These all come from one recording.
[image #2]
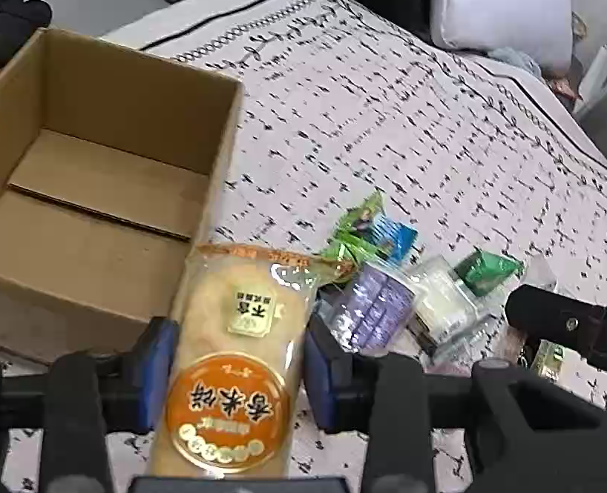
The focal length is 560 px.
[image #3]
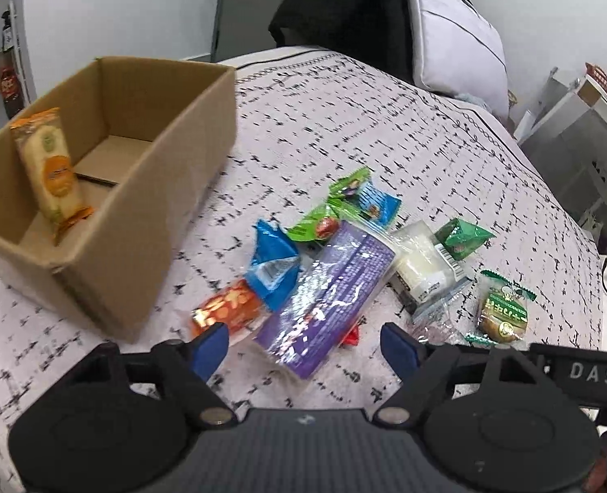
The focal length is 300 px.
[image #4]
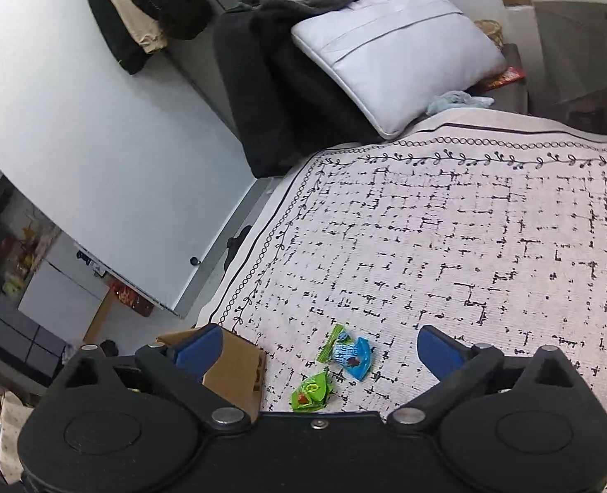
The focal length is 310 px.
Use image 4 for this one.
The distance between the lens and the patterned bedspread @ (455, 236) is 32.2 cm.
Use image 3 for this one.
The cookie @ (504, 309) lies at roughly 20.0 cm from the camera.
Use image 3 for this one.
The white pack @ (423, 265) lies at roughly 20.5 cm from the camera.
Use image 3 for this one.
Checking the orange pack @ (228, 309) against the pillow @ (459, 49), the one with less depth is the orange pack.
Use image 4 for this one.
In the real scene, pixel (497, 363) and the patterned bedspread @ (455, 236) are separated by 28.0 cm, point to point.
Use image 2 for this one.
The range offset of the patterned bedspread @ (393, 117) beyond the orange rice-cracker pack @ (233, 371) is 41.2 cm.
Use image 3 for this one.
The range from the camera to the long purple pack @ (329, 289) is 17.0 cm.
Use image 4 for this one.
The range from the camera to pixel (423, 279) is 31.9 cm.
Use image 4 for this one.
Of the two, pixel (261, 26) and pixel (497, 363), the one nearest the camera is pixel (497, 363).
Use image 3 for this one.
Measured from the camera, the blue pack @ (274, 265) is 18.7 cm away.
